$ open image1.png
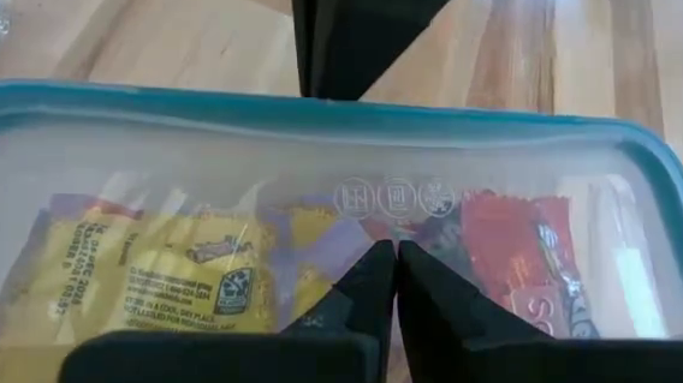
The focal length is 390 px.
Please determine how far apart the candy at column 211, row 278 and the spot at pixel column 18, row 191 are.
55 millimeters

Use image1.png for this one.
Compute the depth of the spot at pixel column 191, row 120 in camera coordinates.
120 millimeters

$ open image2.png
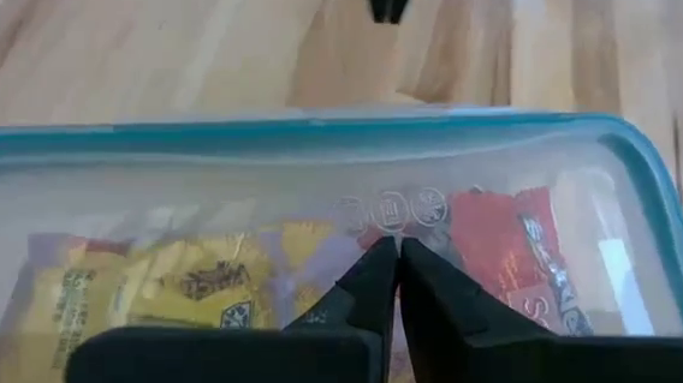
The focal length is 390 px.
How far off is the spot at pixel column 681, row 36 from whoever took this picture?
286 millimeters

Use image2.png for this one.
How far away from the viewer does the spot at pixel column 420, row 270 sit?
84 millimeters

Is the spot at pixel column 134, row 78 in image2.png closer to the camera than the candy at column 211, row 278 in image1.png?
no

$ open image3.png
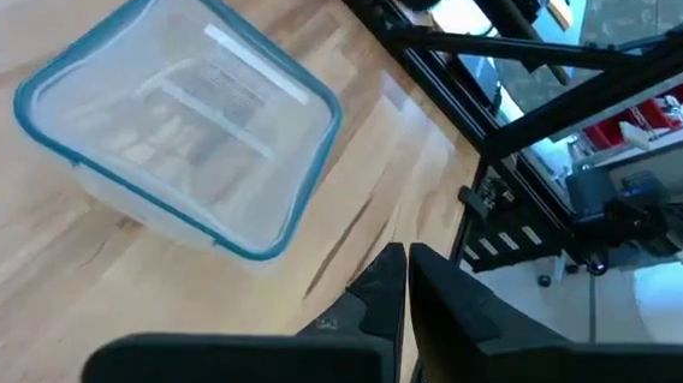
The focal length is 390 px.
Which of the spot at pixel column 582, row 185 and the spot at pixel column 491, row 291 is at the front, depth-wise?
the spot at pixel column 491, row 291

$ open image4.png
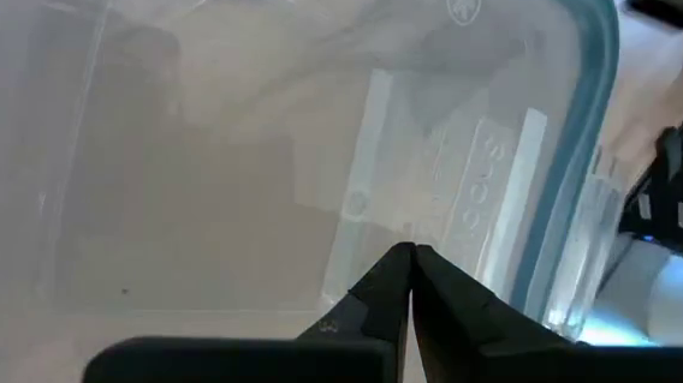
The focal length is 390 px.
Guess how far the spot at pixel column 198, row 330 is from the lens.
156 millimeters

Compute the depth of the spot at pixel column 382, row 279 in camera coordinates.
80 millimeters

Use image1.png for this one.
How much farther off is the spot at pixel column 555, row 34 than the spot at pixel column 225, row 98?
60 millimeters

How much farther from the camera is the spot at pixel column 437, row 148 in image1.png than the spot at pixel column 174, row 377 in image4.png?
99 millimeters

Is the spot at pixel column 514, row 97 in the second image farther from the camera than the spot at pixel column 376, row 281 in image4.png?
yes

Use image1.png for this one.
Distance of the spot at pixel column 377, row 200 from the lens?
125 millimeters

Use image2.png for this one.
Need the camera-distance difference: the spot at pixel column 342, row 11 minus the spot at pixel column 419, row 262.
115 millimeters

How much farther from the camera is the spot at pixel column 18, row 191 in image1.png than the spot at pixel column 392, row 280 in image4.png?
27 millimeters

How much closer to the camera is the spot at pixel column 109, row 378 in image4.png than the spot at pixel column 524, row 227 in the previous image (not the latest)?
615 millimeters

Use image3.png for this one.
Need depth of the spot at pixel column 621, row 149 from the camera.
2194 millimeters

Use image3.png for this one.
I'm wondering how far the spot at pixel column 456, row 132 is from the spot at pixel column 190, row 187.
420 millimeters

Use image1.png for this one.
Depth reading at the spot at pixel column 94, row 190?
110 millimeters

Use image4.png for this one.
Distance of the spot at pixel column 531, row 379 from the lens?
37 millimeters

